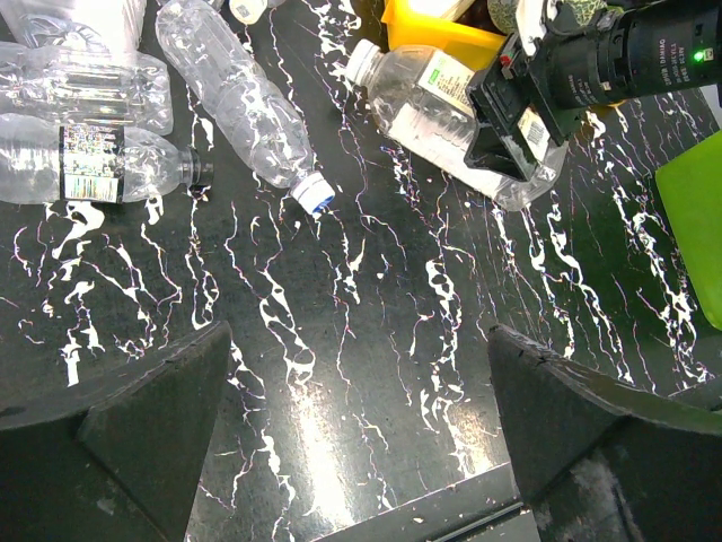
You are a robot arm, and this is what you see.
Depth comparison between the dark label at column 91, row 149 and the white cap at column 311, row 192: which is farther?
the white cap
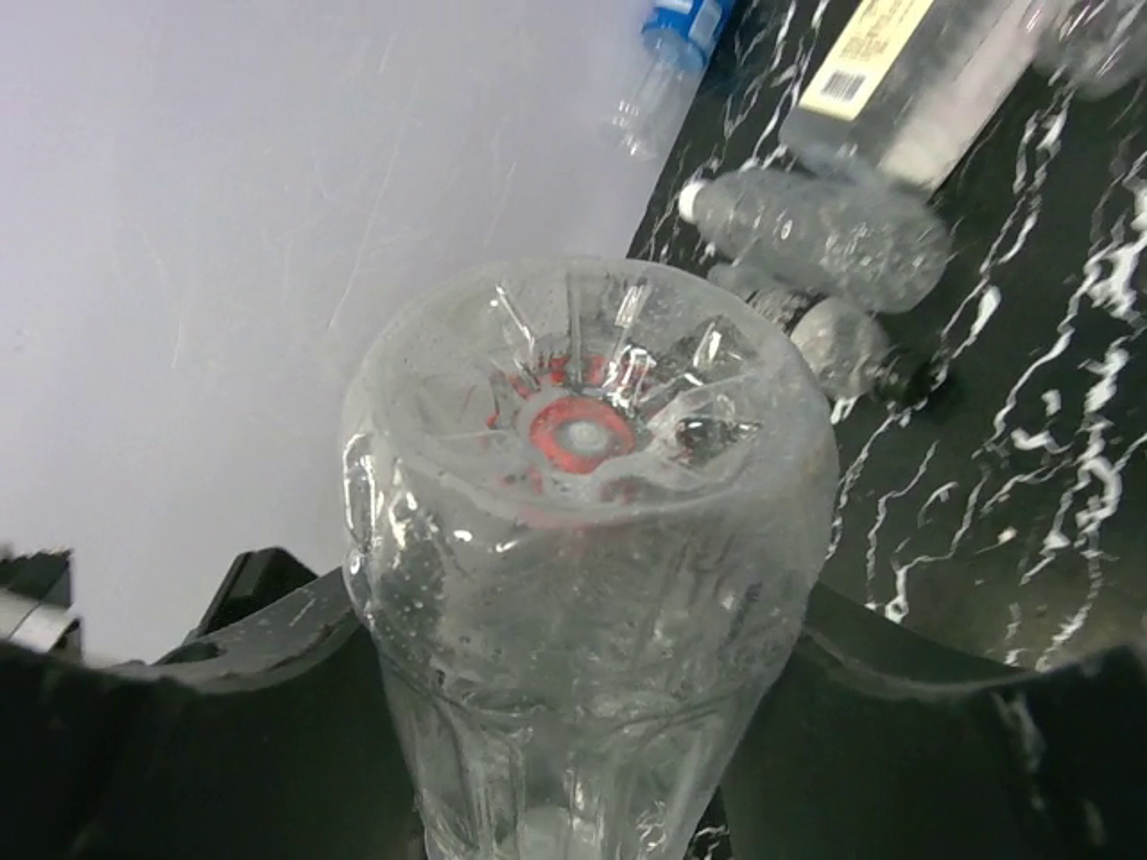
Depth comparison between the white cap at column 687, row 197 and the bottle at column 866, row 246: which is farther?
the white cap
